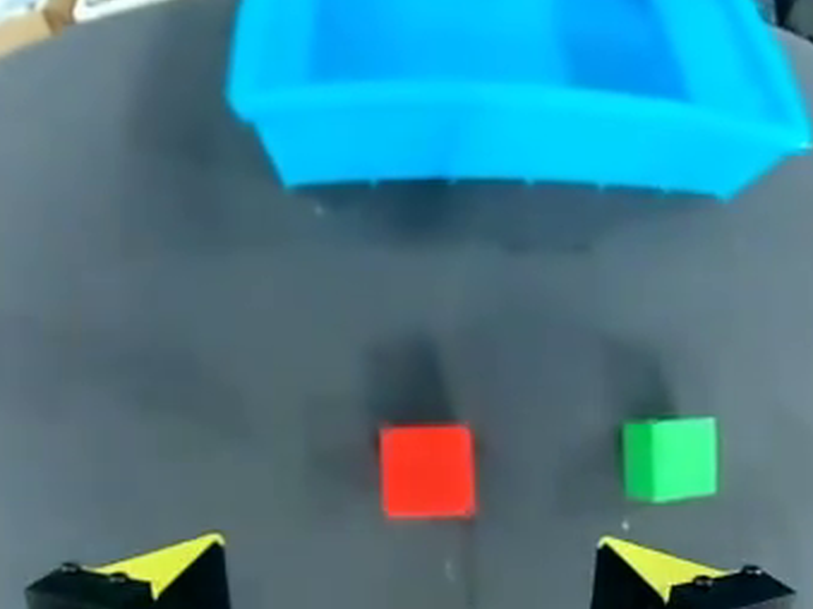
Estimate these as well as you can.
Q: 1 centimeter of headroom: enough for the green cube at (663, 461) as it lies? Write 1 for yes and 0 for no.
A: 0
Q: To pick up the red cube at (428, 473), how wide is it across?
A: roughly 3.1 centimeters
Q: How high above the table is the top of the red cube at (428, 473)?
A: roughly 2.9 centimeters
